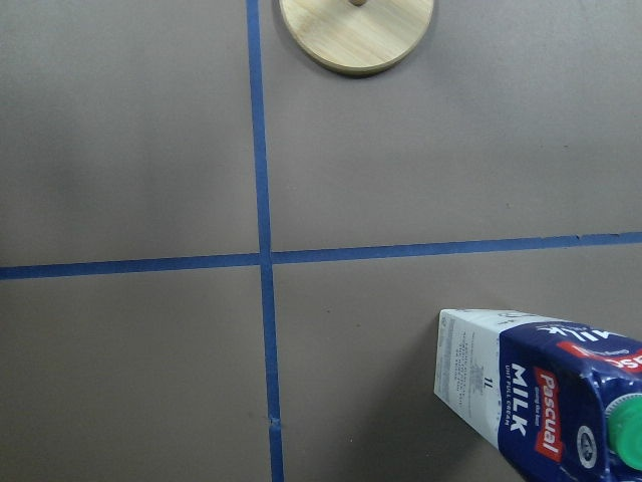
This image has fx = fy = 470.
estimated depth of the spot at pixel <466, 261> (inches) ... 15
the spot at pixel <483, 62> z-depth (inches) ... 15
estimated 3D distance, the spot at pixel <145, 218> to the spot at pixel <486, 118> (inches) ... 11
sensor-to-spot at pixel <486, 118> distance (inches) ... 15
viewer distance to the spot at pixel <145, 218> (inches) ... 15
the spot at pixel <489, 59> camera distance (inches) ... 15
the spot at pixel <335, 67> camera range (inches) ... 15
